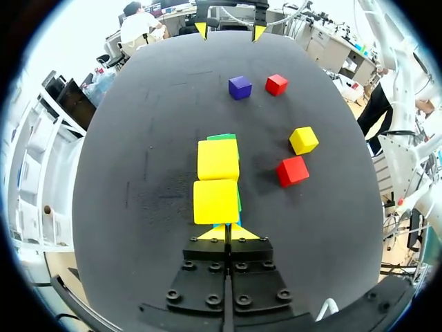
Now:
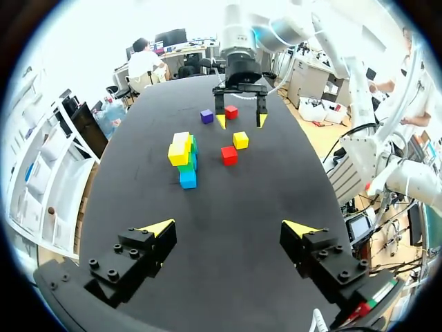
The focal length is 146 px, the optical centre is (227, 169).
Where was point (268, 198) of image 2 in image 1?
[332, 236]
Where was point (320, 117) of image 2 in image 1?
hidden
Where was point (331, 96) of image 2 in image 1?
[349, 72]
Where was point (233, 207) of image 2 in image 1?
[294, 256]
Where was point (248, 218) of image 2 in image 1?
[309, 266]
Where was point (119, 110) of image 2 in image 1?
[111, 79]
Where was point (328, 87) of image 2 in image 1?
[347, 63]
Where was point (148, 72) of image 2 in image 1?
[144, 34]
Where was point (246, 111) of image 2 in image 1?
[293, 84]
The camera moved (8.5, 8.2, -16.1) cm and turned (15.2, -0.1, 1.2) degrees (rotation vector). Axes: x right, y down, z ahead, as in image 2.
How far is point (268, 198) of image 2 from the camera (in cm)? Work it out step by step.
Same point in image 1: (332, 236)
Lens distortion: too large to triangulate
Depth by eye ≈ 29.6 cm
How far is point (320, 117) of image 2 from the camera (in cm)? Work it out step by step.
Same point in image 1: hidden, so can't triangulate
Depth by eye ≈ 168.6 cm
